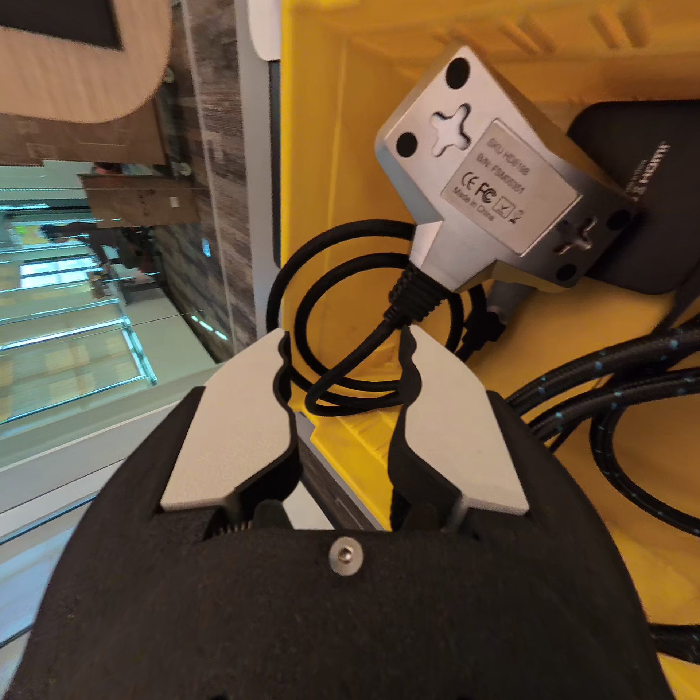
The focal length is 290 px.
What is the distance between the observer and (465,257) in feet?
0.392

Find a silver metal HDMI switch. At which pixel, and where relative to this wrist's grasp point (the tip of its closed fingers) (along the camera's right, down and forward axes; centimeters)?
(488, 178), offset (5.0, -5.2, -4.0)

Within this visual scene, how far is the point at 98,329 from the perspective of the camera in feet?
14.122

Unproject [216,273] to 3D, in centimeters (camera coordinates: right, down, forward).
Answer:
(-130.9, -74.5, 287.6)

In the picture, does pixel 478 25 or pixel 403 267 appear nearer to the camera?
pixel 478 25

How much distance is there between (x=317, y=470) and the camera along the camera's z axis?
8.070 ft

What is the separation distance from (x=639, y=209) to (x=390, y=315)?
102 mm

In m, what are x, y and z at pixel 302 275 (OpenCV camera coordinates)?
(-0.027, -0.042, 0.166)

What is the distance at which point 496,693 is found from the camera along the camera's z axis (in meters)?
0.037

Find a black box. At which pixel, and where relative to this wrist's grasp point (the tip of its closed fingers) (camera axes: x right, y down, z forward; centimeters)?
(644, 181), offset (11.1, -5.4, -3.5)

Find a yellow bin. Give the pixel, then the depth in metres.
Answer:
(341, 114), 0.130 metres

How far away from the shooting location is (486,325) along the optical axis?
164mm

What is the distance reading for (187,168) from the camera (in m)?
2.428

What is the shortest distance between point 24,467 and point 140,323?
267.4 cm

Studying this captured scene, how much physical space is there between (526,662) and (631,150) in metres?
0.158

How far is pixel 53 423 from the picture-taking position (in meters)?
2.569

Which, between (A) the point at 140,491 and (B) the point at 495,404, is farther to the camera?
(B) the point at 495,404

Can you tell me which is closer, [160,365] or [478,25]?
[478,25]

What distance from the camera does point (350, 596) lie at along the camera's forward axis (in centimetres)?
4.5

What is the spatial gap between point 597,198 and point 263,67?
32.3 centimetres
